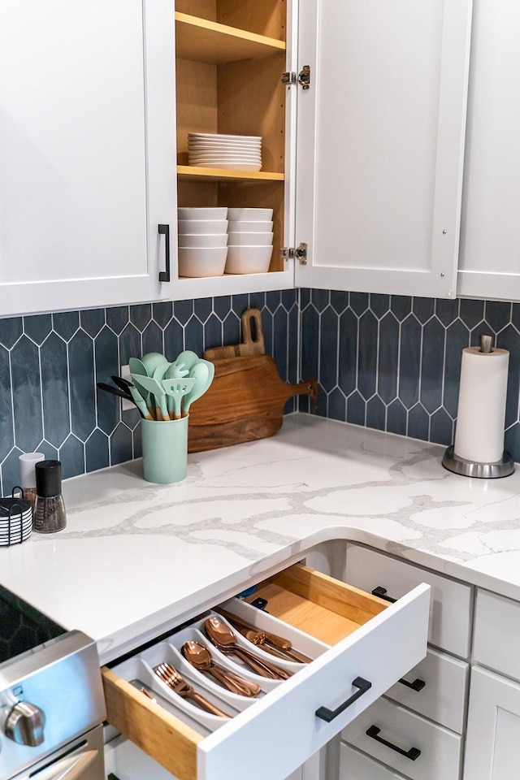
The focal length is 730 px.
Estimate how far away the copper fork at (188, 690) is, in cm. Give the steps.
Endpoints: (161, 663), (225, 718)
True span ≈ 14.0 cm
Span in the image = sqrt((225 - 161)^2 + (718 - 663)^2) = 84 px
Depth = focal length * true span / span in the image = 730 * 14.0 / 84 = 121.7 cm
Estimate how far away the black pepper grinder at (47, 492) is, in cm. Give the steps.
Endpoints: (49, 460), (49, 534)
True span ≈ 14.9 cm
Span in the image = 534 - 460 = 74 px
Depth = focal length * true span / span in the image = 730 * 14.9 / 74 = 147.0 cm
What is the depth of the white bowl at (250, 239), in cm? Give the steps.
Endpoints: (227, 239), (273, 239)
True span ≈ 11.0 cm
Span in the image = 273 - 227 = 46 px
Depth = focal length * true span / span in the image = 730 * 11.0 / 46 = 174.6 cm
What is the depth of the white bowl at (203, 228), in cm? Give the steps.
Endpoints: (178, 227), (227, 227)
True span ≈ 11.3 cm
Span in the image = 227 - 178 = 49 px
Depth = focal length * true span / span in the image = 730 * 11.3 / 49 = 168.3 cm
